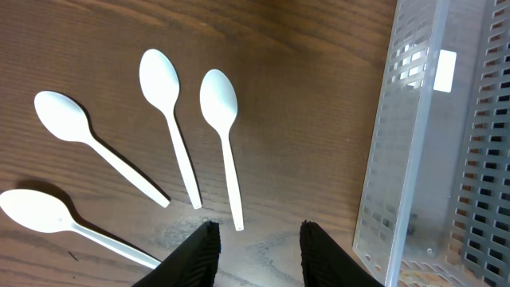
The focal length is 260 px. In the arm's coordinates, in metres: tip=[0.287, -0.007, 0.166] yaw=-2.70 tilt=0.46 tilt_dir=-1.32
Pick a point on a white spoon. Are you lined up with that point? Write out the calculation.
White spoon: pixel (218, 100)
Spot straight below the gripper: (240, 174)
Error right in the image ≈ -0.023 m
Error up in the image ≈ 0.077 m
Image right, in the arm's axes = (cos(yaw), sin(yaw)) = (cos(-2.70), sin(-2.70)) = (-0.904, -0.427)
Image up, in the arm's axes = (-sin(yaw), cos(yaw)) = (0.427, -0.904)
Move = error right × image right + error up × image up = -0.023 × (-0.904, -0.427) + 0.077 × (0.427, -0.904) = (0.054, -0.060) m
Goal = tip + move = (0.287, -0.007) + (0.054, -0.060) = (0.341, -0.067) m
Length of the move = √(0.054² + (-0.060)²) = 0.081 m
Lined up (within 0.02 m)? 0.081 ≥ 0.02, so no
